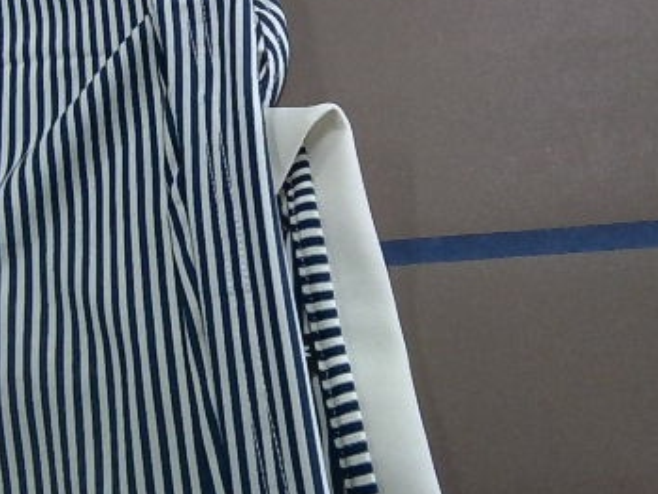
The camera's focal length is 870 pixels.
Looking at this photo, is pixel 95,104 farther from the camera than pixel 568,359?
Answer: Yes
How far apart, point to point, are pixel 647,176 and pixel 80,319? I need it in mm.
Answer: 214 mm
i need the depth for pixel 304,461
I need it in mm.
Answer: 284 mm
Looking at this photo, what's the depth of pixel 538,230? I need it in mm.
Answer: 321 mm
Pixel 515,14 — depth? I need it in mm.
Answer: 353 mm
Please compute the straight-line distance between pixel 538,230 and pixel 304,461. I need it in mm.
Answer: 118 mm
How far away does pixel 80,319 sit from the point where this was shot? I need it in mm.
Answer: 323 mm
